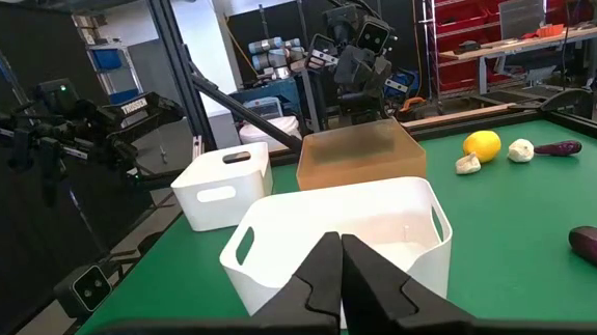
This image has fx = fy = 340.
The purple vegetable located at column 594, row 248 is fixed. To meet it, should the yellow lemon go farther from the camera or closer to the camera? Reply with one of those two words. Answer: closer
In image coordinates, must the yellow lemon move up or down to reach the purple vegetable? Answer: down
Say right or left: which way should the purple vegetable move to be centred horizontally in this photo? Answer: left
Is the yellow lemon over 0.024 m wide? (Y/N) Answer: Y
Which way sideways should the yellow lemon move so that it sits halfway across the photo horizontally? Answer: left
